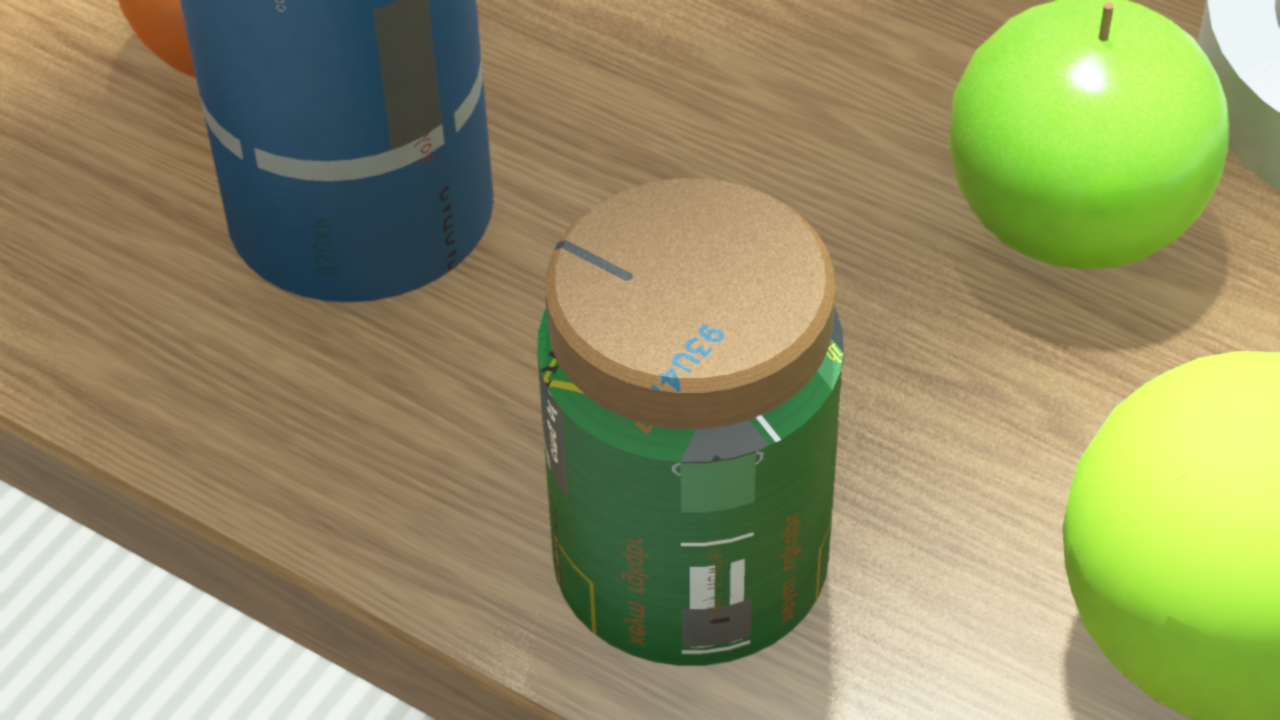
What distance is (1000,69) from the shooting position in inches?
22.89

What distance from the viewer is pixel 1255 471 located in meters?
0.480

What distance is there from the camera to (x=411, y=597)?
0.551 meters

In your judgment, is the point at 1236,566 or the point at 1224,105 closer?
the point at 1236,566

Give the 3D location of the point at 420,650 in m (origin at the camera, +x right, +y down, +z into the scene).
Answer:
(-0.049, 0.065, 0.544)

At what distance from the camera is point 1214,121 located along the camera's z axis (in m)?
0.579

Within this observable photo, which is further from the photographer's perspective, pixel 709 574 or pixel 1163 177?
pixel 1163 177

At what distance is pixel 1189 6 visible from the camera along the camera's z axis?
67.6cm

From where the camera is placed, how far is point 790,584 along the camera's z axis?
0.522 meters

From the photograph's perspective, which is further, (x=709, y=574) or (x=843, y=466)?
(x=843, y=466)

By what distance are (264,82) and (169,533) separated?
0.360ft

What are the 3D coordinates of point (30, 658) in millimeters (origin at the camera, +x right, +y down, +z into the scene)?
(-391, 191, 1568)

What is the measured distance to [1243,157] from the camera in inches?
24.98

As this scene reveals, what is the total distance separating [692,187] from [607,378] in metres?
0.051

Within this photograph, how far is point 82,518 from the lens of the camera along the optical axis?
0.598 m

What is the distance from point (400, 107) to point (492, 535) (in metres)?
0.100

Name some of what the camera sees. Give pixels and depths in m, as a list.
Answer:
- jar (690, 419): 0.470 m

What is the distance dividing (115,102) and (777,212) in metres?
0.240
